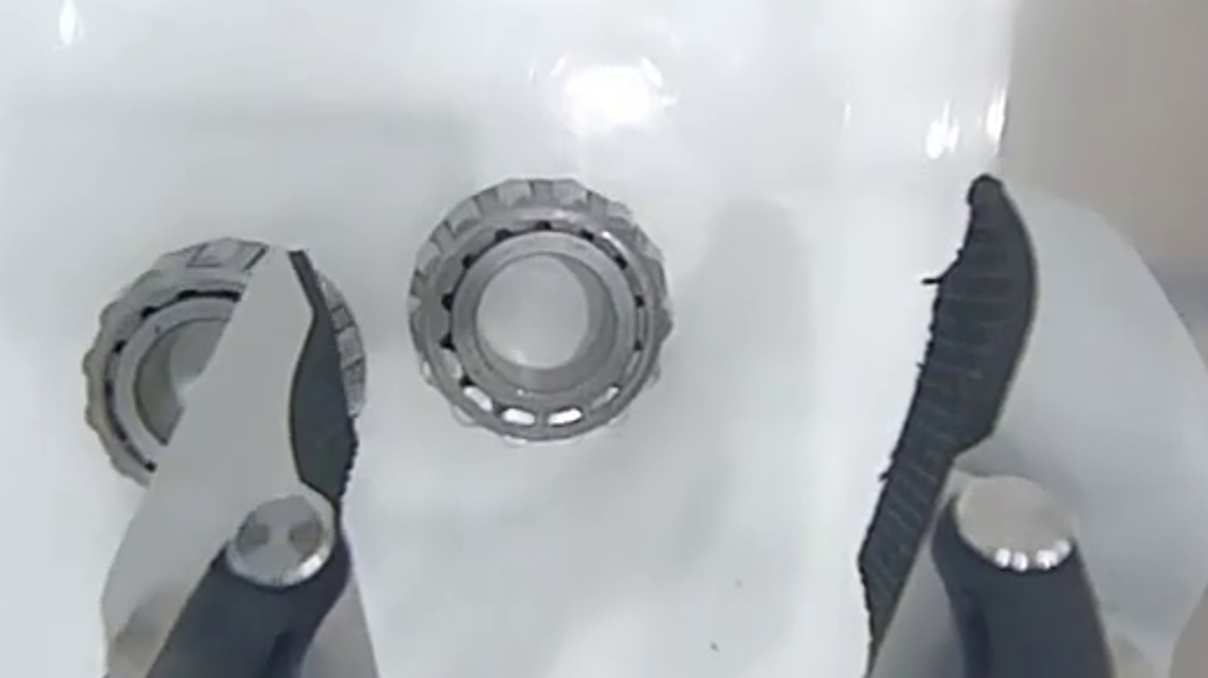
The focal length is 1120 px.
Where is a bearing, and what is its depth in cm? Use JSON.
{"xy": [537, 337], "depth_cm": 16.1}
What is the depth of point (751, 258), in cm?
17.2
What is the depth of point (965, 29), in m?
0.170
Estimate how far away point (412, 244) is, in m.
0.168
